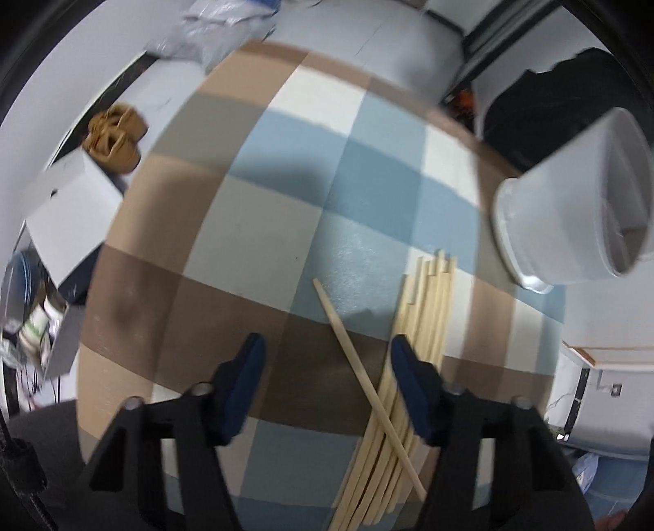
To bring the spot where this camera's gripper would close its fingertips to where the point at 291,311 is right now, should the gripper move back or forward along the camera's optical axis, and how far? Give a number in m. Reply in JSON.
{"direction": "back", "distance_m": 0.021}

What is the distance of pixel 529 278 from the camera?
0.494ft

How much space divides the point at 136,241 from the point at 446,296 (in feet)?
0.535

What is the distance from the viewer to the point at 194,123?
107 millimetres

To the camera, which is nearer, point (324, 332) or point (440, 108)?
point (324, 332)

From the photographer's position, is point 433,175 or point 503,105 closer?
point 433,175

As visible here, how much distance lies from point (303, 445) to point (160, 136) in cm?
17.8

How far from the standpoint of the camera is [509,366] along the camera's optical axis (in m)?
0.137

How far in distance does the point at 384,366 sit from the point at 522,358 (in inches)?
4.85

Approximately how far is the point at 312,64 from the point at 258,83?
0.150ft

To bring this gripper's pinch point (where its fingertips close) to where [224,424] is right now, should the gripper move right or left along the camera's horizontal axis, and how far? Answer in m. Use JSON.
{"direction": "left", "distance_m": 0.029}

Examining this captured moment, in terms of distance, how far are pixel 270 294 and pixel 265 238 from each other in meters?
0.025

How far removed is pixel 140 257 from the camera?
0.309ft

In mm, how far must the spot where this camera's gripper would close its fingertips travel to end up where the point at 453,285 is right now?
80

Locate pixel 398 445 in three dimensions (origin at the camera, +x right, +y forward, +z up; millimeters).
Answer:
(39, 110, -88)

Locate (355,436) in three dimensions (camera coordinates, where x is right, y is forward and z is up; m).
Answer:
(0.015, 0.108, -0.078)

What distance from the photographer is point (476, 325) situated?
0.434 feet

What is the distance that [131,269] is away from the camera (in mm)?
92

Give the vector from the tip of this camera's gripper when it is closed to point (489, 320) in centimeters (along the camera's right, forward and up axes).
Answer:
(10.4, 0.5, 0.9)

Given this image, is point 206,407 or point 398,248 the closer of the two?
point 206,407

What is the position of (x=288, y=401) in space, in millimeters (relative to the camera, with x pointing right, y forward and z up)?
(-17, 103, -54)

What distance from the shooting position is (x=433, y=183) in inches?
5.43

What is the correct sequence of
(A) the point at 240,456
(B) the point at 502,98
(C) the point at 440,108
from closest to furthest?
(A) the point at 240,456, (B) the point at 502,98, (C) the point at 440,108

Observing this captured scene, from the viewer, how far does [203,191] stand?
0.105m

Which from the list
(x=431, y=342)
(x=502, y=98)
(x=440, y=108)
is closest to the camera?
(x=431, y=342)

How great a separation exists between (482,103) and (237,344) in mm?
1079

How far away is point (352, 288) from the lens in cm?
11.7
